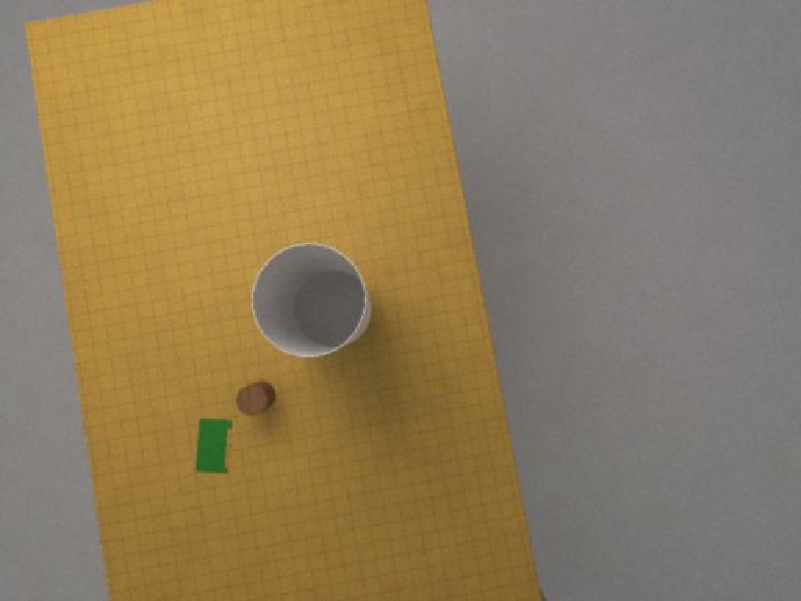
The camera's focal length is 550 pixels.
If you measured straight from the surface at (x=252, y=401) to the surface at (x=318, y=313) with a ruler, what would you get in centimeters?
17.3
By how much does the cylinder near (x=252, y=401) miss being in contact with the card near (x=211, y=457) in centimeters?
4.0
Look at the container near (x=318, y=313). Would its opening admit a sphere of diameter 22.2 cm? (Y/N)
N
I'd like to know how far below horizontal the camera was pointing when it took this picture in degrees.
87
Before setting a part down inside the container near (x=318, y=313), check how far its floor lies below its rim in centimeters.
24.0
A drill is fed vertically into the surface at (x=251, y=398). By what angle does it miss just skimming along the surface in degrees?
90
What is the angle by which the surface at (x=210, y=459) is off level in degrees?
0
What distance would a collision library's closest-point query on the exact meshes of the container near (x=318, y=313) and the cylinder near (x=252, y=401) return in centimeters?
9.5
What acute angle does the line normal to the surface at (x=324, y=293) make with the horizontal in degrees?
90
